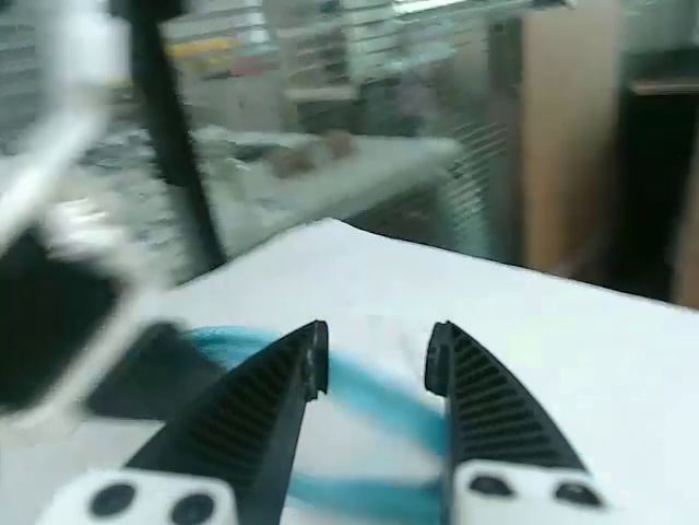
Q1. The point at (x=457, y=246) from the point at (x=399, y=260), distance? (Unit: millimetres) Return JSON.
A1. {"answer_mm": 628}

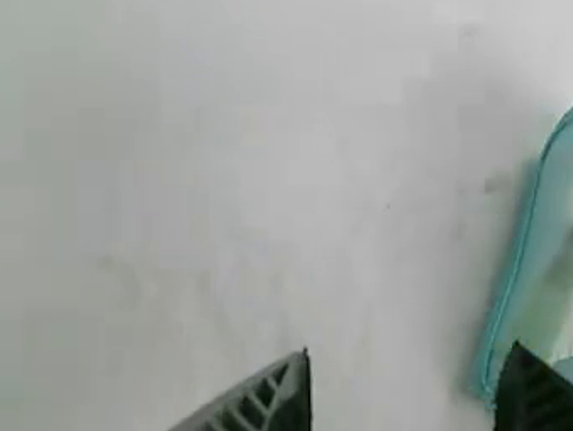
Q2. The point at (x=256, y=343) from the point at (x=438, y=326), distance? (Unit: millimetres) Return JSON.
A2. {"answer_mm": 72}

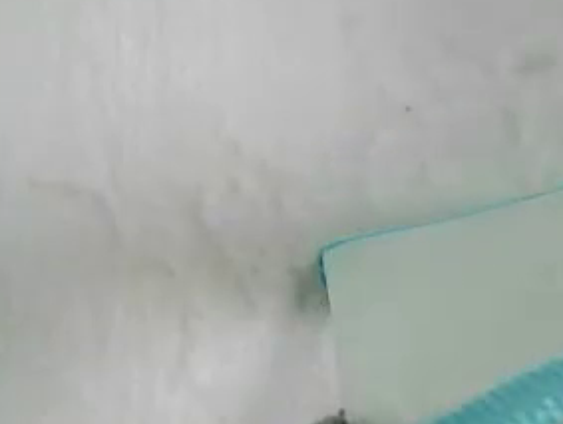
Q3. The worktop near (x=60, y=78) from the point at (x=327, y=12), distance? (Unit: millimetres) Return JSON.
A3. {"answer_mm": 97}

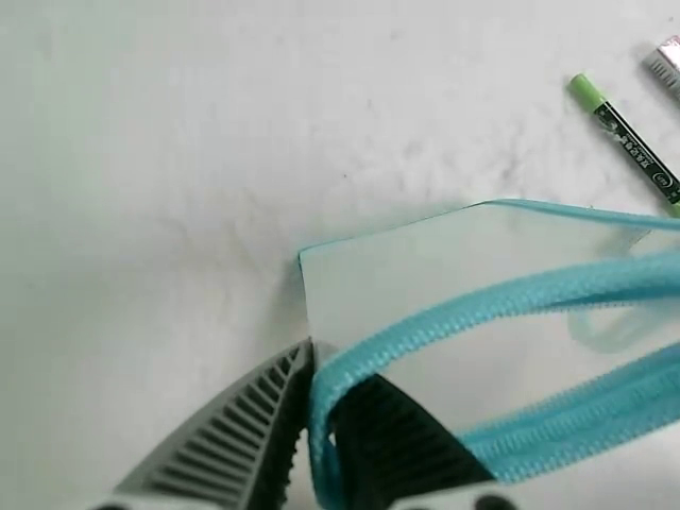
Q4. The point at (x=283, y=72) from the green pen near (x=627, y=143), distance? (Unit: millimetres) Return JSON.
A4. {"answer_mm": 225}

